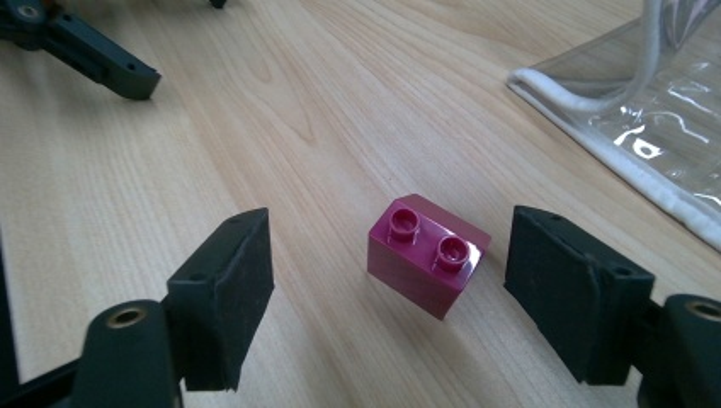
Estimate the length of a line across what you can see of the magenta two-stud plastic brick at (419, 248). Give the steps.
Actual size ~ 3.1 cm
Endpoints: (378, 220), (467, 280)
Size in the image = sqrt((467 - 378)**2 + (280 - 220)**2) = 107 px
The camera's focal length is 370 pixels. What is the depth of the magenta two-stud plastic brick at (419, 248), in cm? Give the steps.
Depth = focal length * actual size / size in the image = 370 * 3.1 / 107 = 10.7 cm
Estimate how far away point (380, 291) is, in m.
0.132
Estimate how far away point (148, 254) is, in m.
0.140
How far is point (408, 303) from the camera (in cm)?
12.9
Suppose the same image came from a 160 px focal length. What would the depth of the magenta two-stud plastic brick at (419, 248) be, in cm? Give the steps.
Depth = focal length * actual size / size in the image = 160 * 3.1 / 107 = 4.6 cm
